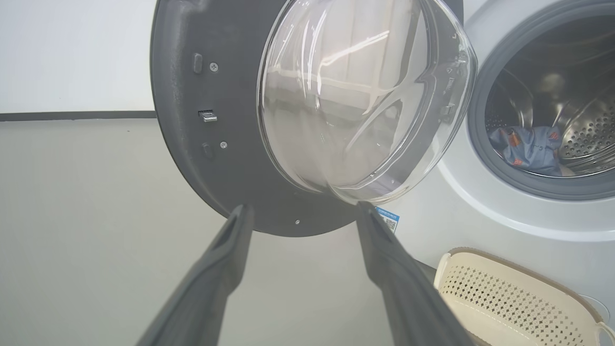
<question>Is the spot at pixel x=588, y=215 further away from the camera than the spot at pixel x=34, y=90? Answer yes or no.</question>
<answer>no</answer>
<question>Length of the straight line joining the spot at pixel x=533, y=156 and the spot at pixel x=34, y=90 in centimeters?</question>
<answer>Straight-line distance, the spot at pixel x=533, y=156 to the spot at pixel x=34, y=90: 209.2 centimeters.</answer>
<question>closer to camera: the spot at pixel x=533, y=156 or the spot at pixel x=371, y=34?</question>
<answer>The nearer to the camera, of the spot at pixel x=533, y=156 and the spot at pixel x=371, y=34, is the spot at pixel x=371, y=34.</answer>
<question>The spot at pixel x=343, y=101 — depth in centimeters?</question>
<answer>Measured from the camera, the spot at pixel x=343, y=101 is 23.7 centimeters away.</answer>
<question>30 centimeters — is the spot at pixel x=560, y=260 closer than that to the camera? Answer yes or no.</question>
<answer>no</answer>
